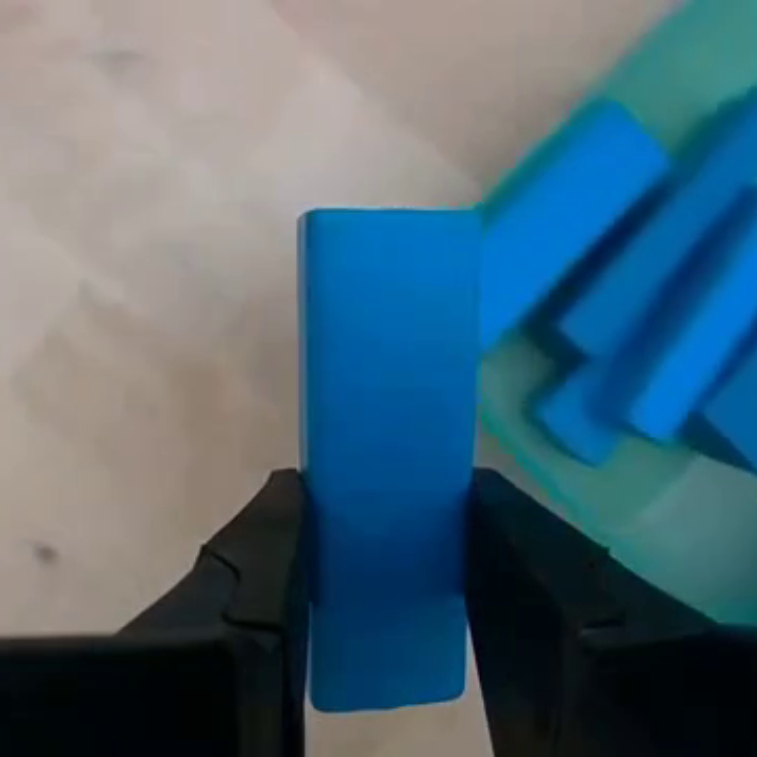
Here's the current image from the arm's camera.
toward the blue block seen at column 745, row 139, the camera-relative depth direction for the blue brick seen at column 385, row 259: farther
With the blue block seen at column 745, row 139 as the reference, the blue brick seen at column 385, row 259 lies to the left in the picture.
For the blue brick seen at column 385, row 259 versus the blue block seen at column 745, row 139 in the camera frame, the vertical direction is down.
